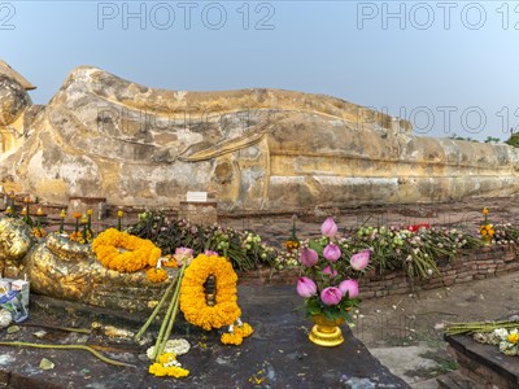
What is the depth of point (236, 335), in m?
2.304
